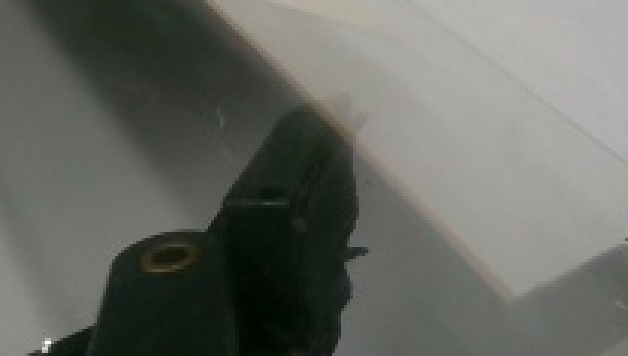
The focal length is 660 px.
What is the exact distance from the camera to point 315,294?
0.266 ft

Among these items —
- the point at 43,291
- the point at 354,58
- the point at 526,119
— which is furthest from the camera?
the point at 354,58

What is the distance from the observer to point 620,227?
15.9 centimetres

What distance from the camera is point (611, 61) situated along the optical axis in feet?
0.648

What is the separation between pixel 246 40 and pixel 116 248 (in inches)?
3.24

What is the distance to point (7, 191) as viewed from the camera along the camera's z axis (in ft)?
0.607

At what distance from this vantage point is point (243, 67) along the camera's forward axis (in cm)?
21.0

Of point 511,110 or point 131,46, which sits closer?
point 511,110

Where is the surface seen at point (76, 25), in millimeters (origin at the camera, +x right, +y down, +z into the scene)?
(-77, -51, 229)

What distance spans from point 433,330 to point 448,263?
1.8 cm

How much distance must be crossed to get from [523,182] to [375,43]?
7.1 centimetres

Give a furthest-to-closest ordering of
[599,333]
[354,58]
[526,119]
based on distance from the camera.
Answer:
[354,58], [526,119], [599,333]

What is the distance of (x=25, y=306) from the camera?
162mm

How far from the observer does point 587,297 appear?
0.480 ft

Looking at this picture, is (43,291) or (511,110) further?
(511,110)

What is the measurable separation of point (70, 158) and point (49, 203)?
1.5cm

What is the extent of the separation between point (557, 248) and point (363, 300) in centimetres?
5.0

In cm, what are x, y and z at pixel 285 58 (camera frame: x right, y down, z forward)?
(-0.8, -3.8, 21.1)

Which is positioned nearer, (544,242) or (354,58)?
(544,242)

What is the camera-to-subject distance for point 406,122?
0.619ft

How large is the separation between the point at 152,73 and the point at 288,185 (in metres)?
0.144

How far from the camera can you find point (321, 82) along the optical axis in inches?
7.95

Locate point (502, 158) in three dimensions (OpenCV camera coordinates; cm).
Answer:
(5.2, -0.5, 17.7)
